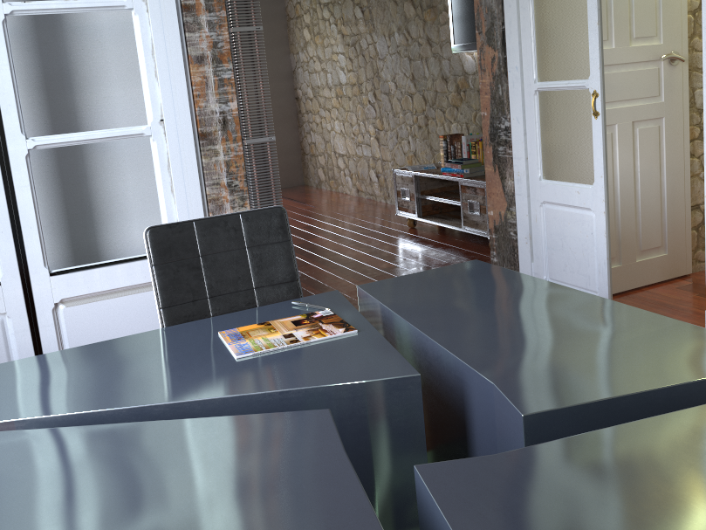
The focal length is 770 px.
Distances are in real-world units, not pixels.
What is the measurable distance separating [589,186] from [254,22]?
5.18 feet

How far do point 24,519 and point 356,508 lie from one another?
0.51 m

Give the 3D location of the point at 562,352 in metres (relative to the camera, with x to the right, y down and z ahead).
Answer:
(0.45, 0.19, 1.66)

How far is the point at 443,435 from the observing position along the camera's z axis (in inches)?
73.0

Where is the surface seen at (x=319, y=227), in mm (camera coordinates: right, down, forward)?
(-297, -339, 6950)

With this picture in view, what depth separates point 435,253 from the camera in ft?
18.1

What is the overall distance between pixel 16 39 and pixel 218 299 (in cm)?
133

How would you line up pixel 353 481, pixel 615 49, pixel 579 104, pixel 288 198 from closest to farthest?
pixel 353 481
pixel 579 104
pixel 615 49
pixel 288 198

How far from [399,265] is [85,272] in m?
2.89

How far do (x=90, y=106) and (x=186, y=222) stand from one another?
97 cm

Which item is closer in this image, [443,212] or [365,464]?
[365,464]

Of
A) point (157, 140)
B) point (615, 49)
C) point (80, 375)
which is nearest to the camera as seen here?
point (80, 375)

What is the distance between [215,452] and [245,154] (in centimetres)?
164

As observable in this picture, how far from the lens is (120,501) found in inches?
49.1

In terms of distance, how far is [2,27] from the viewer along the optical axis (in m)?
2.45

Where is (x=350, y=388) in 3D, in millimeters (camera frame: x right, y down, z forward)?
(-5, 255, 1624)

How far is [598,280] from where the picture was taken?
11.1 ft

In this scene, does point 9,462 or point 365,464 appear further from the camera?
point 365,464

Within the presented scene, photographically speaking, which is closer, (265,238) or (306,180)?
(265,238)

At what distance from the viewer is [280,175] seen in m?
9.82

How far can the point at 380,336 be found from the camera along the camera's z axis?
1881 millimetres

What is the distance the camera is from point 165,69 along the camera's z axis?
2.67 metres

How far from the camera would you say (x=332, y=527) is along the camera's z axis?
3.65 ft
